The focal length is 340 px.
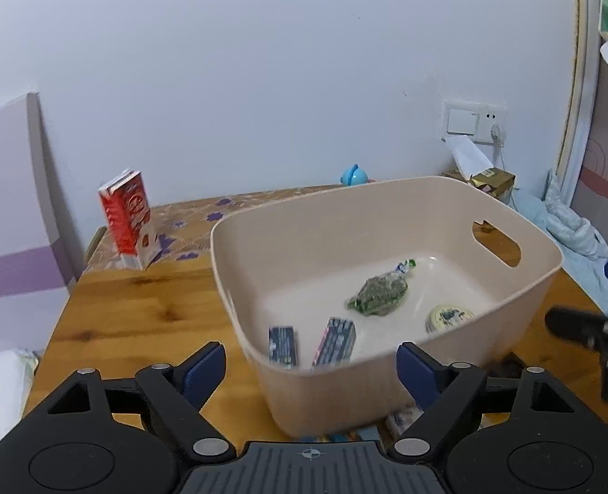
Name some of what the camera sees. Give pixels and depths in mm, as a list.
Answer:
- beige bin [404, 223]: 413 mm
- red-and-white carton [128, 219]: 417 mm

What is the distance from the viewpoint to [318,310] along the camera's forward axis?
379 millimetres

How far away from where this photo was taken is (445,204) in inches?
15.83

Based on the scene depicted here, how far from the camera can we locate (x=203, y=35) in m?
0.48

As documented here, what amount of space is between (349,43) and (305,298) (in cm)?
45.3

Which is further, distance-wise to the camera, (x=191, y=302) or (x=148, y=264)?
(x=148, y=264)

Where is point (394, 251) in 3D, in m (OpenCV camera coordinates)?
(0.116, 0.005, 0.427)

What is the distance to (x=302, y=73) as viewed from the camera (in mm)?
551

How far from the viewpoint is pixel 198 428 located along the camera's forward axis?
0.07 meters

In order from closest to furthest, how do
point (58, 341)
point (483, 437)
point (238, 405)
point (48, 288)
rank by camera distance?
point (483, 437) → point (238, 405) → point (58, 341) → point (48, 288)

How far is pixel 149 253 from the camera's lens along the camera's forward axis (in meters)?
0.47

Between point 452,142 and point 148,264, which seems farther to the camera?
point 452,142

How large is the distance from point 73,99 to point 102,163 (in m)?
0.15

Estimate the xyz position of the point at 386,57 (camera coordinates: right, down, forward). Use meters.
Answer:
(0.149, -0.354, 0.550)

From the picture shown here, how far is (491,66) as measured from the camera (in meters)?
0.57

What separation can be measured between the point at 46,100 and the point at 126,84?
0.597ft

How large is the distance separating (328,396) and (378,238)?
25.0 centimetres

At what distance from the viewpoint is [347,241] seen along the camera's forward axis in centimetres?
39.6
